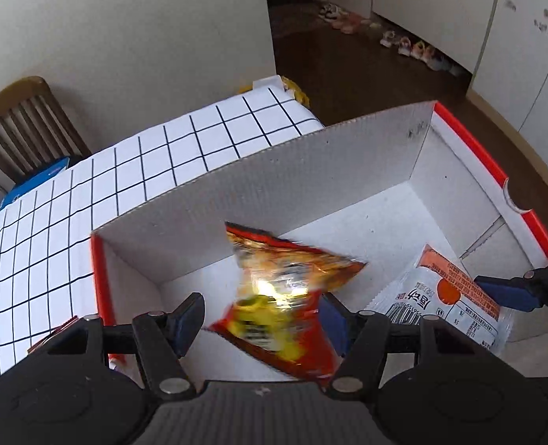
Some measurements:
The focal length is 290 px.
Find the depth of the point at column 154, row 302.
Somewhere near 22.5 centimetres.
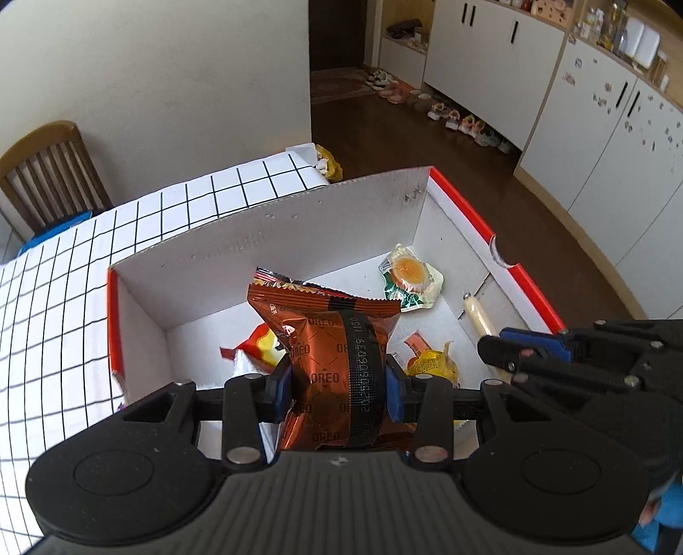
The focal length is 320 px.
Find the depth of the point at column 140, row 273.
Somewhere near 20.9 centimetres.
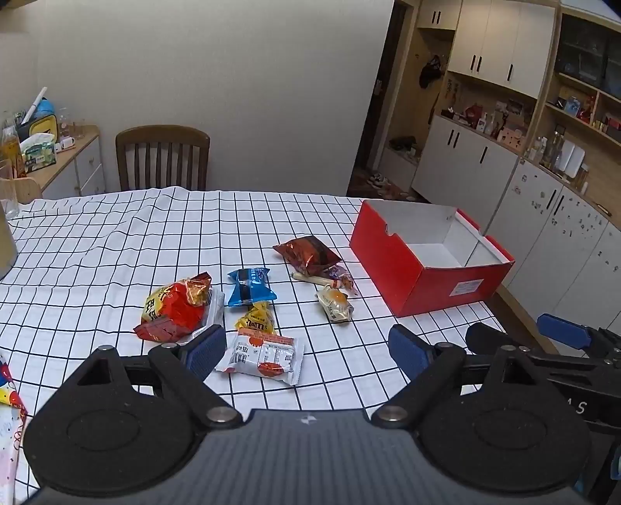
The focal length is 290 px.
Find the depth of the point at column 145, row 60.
Somewhere near 83.9 centimetres.
